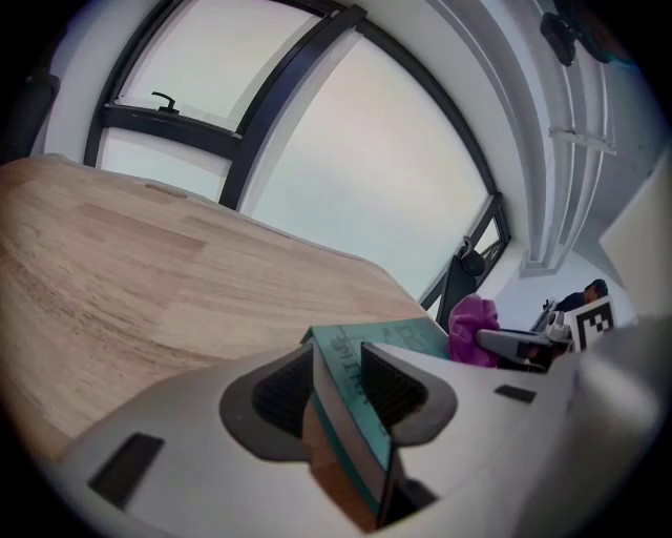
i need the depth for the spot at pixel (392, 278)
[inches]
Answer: Roughly 21.0 in from the viewpoint.
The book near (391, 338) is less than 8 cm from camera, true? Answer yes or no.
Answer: No.
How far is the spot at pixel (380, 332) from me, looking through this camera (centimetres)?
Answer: Its depth is about 15.7 cm.
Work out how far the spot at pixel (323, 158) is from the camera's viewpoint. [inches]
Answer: Approximately 25.1 in.
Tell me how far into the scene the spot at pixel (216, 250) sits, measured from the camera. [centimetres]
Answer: That's 18.9 cm.
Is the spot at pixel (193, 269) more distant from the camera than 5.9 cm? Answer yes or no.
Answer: Yes.
